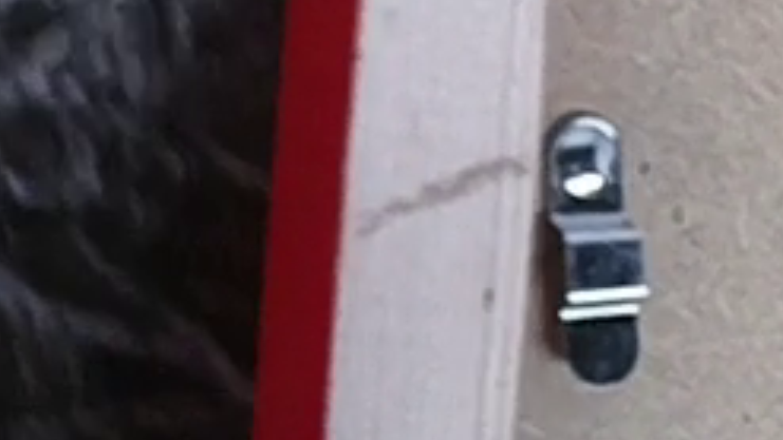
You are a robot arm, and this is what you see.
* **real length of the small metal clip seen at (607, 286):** 2.7cm.
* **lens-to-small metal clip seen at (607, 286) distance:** 10.4cm.
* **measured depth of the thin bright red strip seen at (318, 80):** 8.9cm.
